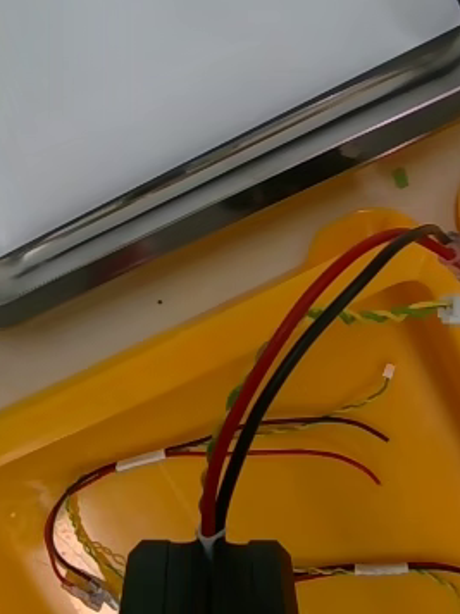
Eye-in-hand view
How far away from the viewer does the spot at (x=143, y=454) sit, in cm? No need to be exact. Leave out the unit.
31
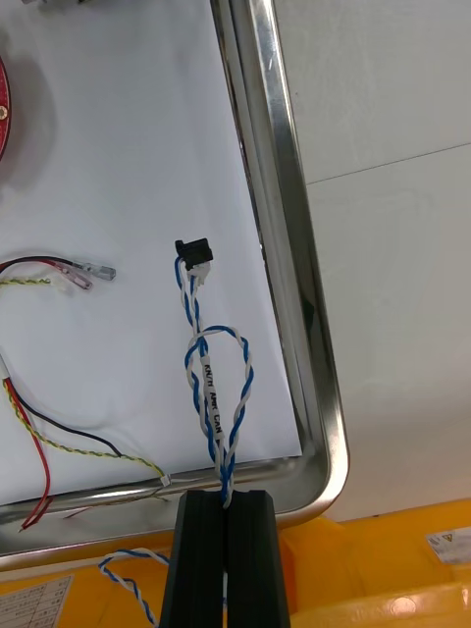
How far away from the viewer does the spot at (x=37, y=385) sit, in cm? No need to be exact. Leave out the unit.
23
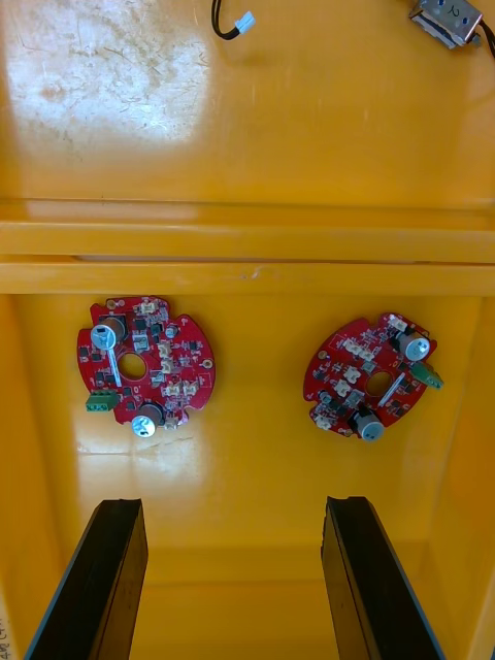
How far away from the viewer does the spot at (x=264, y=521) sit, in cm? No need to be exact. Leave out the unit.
32
